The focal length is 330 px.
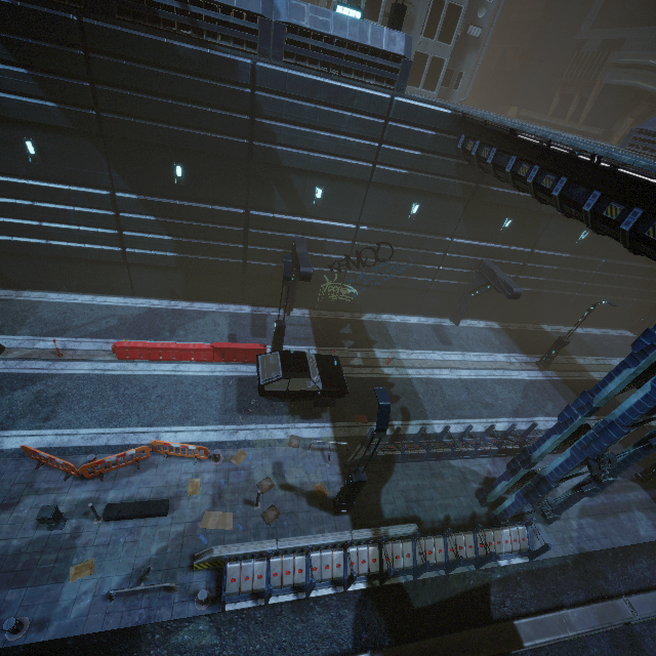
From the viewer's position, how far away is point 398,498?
12797 mm

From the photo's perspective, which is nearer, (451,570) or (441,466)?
(451,570)

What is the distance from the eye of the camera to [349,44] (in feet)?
44.3

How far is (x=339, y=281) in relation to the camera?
2022 centimetres

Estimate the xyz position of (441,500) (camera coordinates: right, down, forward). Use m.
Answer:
(4.52, 6.89, 13.09)

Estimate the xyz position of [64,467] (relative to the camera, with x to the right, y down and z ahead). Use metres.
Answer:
(-8.71, 4.62, 10.83)

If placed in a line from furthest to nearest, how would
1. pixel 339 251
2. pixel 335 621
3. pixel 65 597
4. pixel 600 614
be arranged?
pixel 339 251, pixel 600 614, pixel 335 621, pixel 65 597

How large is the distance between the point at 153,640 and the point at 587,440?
1322 centimetres

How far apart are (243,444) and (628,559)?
16.4 m

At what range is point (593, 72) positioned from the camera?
31.5 metres

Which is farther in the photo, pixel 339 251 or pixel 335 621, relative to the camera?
pixel 339 251

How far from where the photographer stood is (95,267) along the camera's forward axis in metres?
17.3

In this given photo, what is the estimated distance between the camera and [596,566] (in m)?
12.9

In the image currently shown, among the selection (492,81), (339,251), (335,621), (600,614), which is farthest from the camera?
(492,81)

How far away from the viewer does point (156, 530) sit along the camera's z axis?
10.4 meters

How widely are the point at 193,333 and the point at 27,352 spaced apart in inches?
269

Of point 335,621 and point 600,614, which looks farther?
point 600,614

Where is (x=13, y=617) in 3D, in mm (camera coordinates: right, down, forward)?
(-8007, 7380, 8359)

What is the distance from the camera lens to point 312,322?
20.4 meters

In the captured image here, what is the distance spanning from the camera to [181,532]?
1050 centimetres

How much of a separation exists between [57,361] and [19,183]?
7.86m

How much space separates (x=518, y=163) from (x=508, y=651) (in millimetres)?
16372

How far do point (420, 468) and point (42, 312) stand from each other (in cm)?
1971
